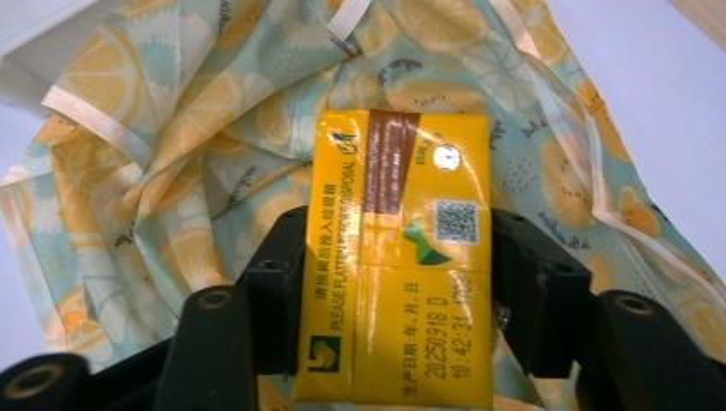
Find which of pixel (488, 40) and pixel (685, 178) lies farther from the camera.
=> Pixel (685, 178)
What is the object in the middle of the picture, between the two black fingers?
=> It is a small yellow carton with printed text on it.
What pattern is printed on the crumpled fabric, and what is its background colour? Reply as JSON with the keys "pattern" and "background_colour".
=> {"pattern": "citrus fruit and slices", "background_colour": "light blue-green"}
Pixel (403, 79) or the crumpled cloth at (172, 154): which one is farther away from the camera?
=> Pixel (403, 79)
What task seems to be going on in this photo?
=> A gripper seems to be picking up or putting down a yellow carton over a piece of fabric.
